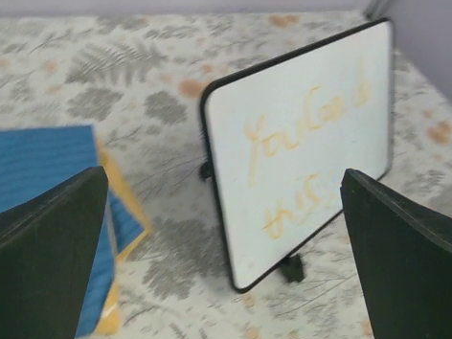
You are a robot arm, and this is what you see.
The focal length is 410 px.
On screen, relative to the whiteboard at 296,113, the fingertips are lower.
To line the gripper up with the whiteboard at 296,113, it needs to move 0.063 m right.
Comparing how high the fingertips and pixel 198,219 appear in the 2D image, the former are higher.
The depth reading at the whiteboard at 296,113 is 0.389 m.
